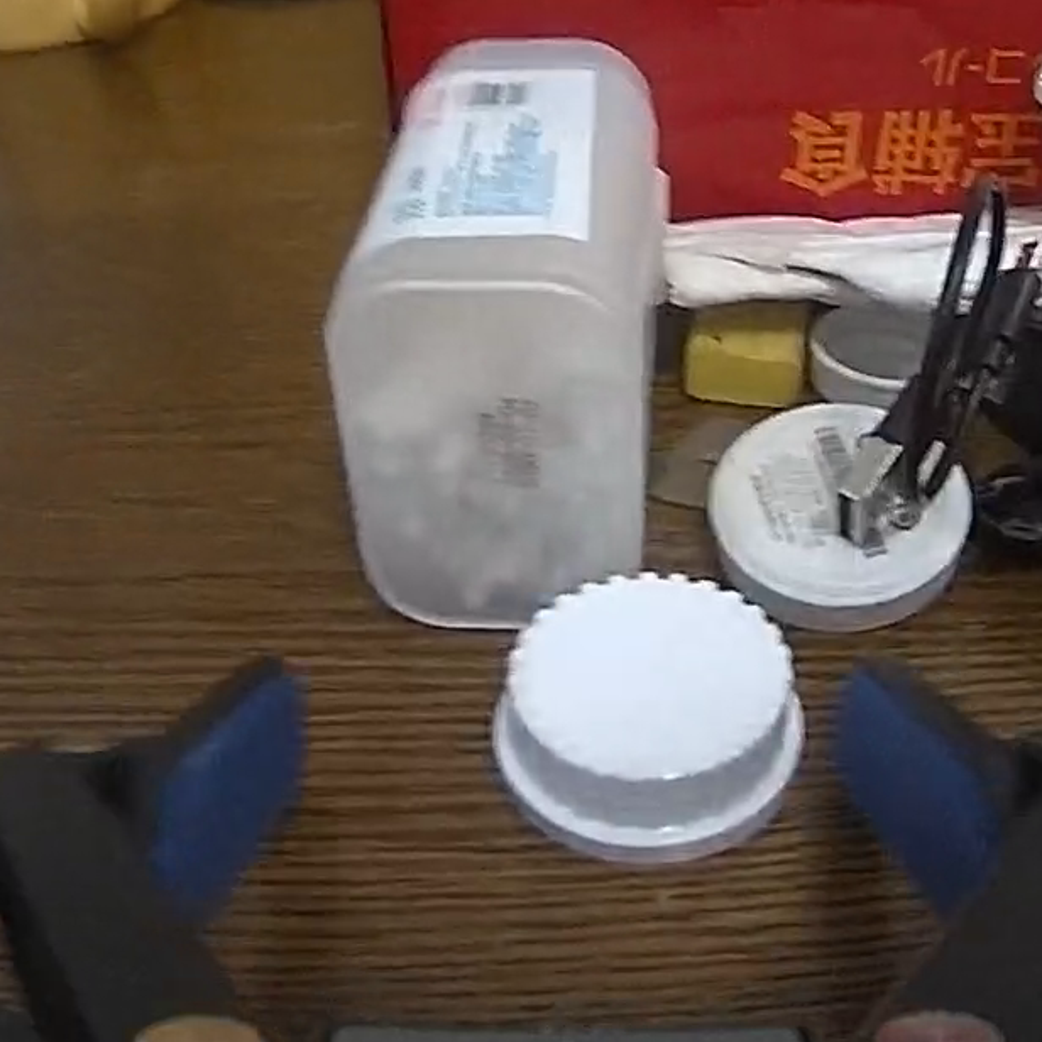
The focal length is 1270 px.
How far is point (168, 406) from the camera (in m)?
0.243
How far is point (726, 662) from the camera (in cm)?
16.1
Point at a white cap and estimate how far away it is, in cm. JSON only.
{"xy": [652, 723], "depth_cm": 15.3}
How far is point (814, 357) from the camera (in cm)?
22.7
